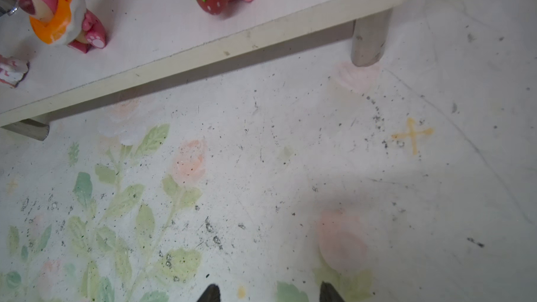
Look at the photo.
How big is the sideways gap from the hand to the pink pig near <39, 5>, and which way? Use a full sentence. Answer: To be in line with the pink pig near <39, 5>, the fingertips should slide 16.8 cm to the left.
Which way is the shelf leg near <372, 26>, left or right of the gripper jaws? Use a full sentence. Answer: Aligning the TCP with the shelf leg near <372, 26> requires a shift to the right.
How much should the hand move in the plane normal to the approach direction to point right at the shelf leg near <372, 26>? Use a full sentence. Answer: The in-plane displacement from the gripper axis to the shelf leg near <372, 26> amounts to 7.3 cm to the right and 11.5 cm up.
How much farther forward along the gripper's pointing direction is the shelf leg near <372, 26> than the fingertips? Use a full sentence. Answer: The along-axis distance from the fingertips to the shelf leg near <372, 26> works out to 10.5 cm.
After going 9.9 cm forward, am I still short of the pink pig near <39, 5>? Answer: Yep.
